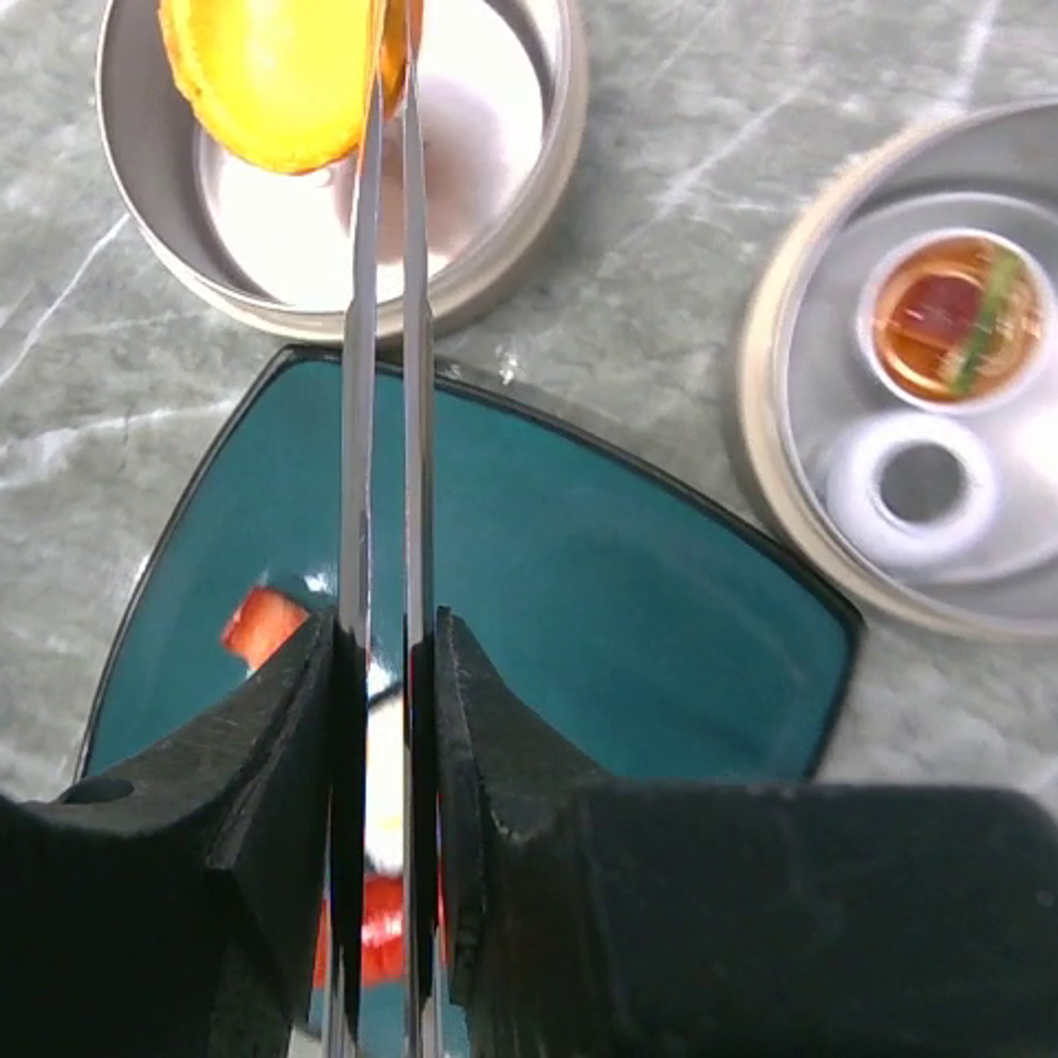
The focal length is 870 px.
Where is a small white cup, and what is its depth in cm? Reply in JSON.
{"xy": [922, 241], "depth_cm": 19.8}
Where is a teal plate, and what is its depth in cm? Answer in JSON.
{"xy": [662, 633], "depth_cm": 22.8}
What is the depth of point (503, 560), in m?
0.235
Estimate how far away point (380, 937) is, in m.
0.227
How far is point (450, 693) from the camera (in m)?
0.106
